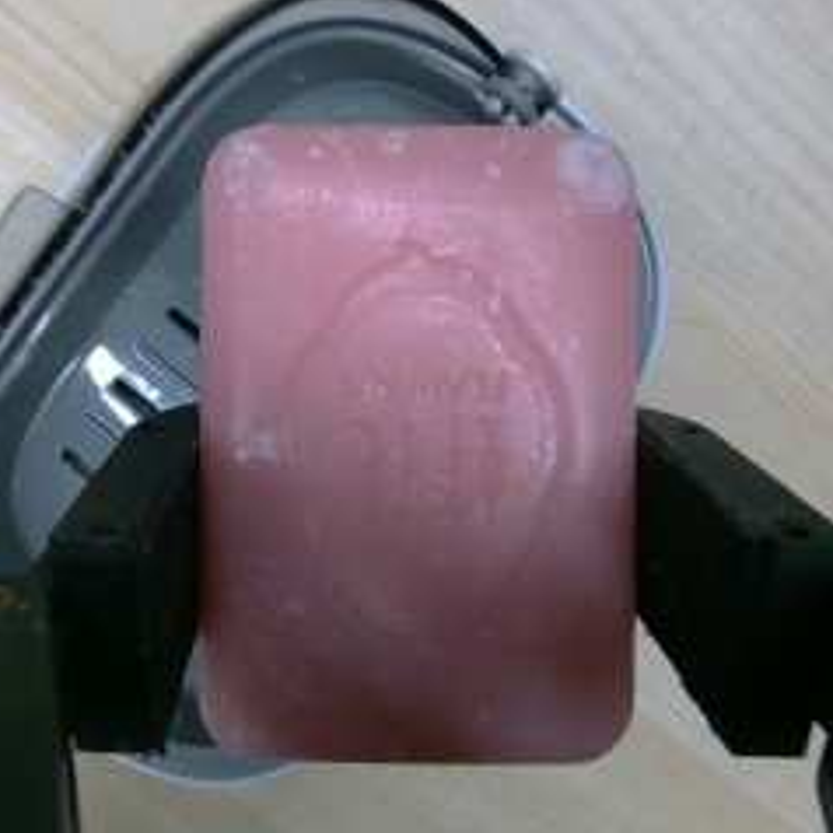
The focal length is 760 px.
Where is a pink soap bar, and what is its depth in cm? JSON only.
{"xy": [421, 246], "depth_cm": 8.1}
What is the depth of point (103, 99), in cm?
15.1
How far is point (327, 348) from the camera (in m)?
0.08
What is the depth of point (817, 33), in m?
0.16
